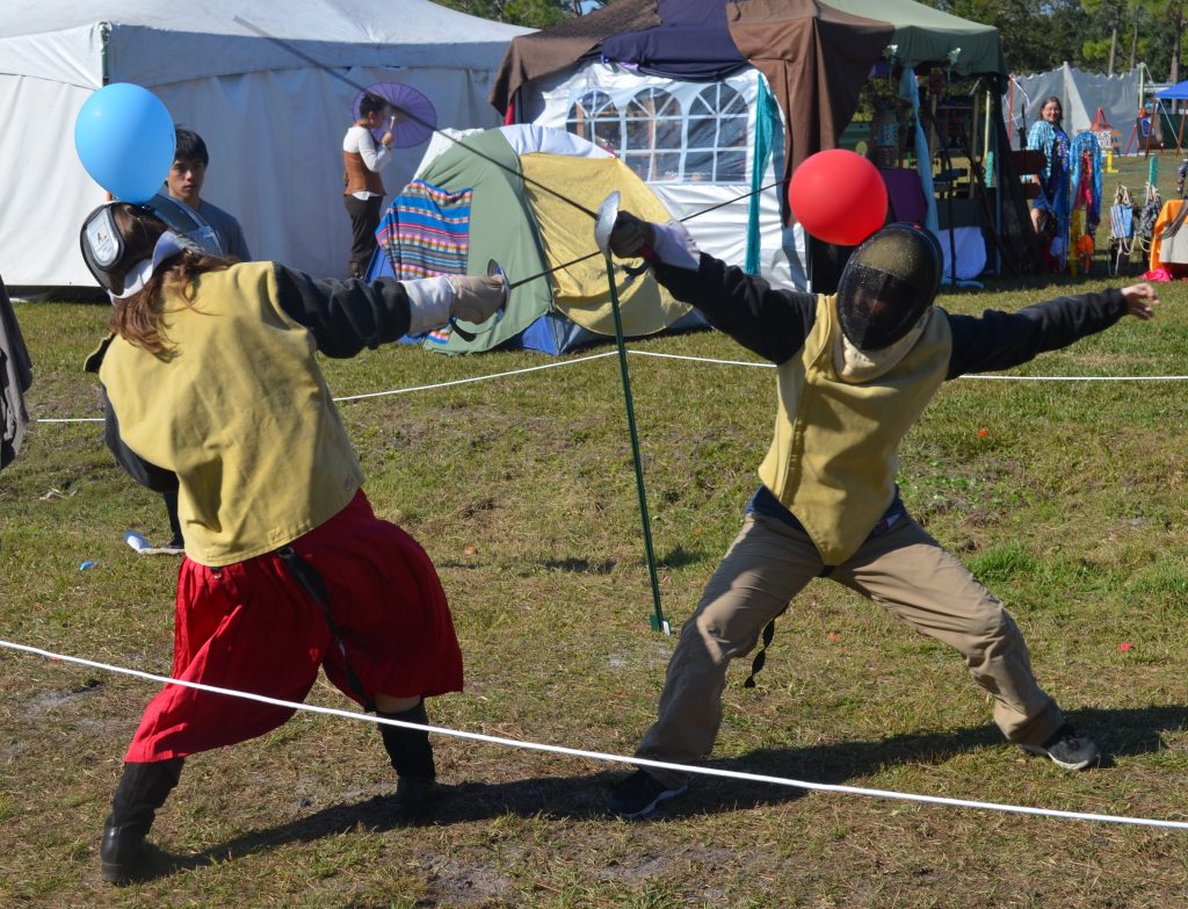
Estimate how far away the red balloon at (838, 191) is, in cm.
389.3
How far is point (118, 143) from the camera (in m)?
3.561
